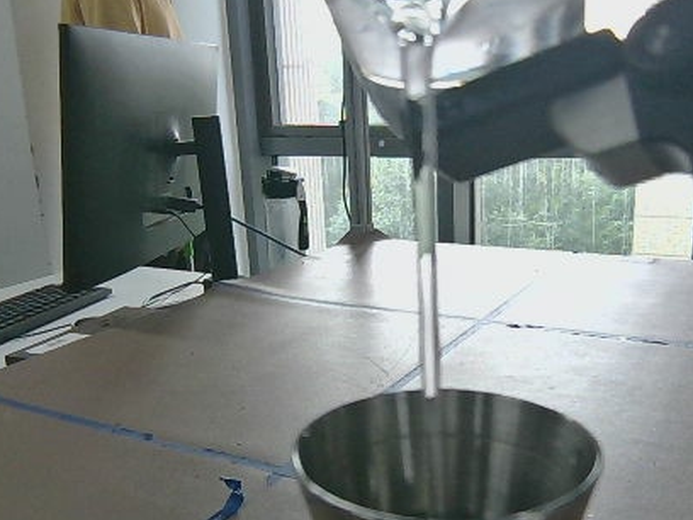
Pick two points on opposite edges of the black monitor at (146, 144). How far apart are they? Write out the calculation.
True span: about 31.1 cm
Opposite edges: (145, 36), (149, 262)
Apparent span = sqrt((149 - 145)^2 + (262 - 36)^2) = 226 px
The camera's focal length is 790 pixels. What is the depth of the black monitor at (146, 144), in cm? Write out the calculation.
Depth = focal length * true span / apparent span = 790 * 31.1 / 226 = 108.7 cm
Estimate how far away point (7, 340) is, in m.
1.238
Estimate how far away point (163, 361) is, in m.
0.825
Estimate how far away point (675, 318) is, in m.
0.911
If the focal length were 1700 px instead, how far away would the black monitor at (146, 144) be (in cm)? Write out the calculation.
Depth = focal length * true span / apparent span = 1700 * 31.1 / 226 = 233.9 cm
